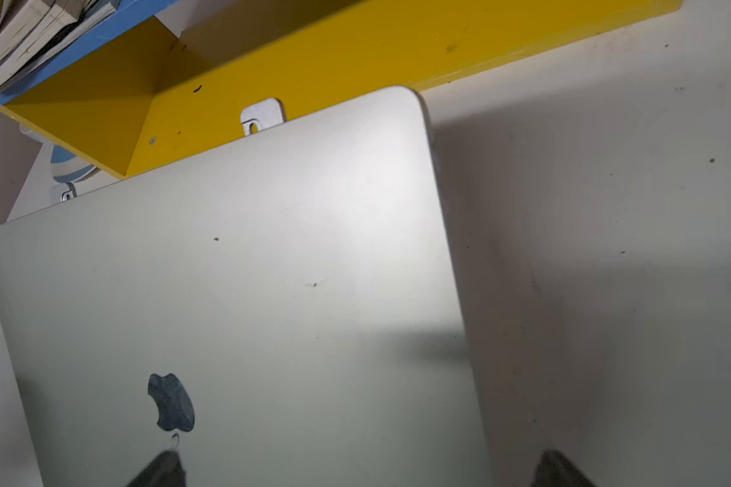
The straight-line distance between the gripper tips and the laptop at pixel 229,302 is 11.0 cm.
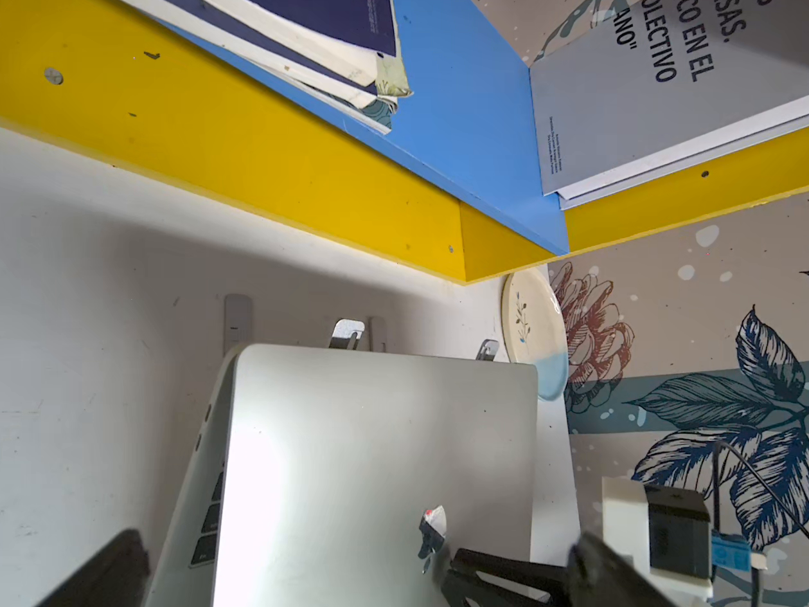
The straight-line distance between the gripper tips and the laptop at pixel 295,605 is 14.7 cm.
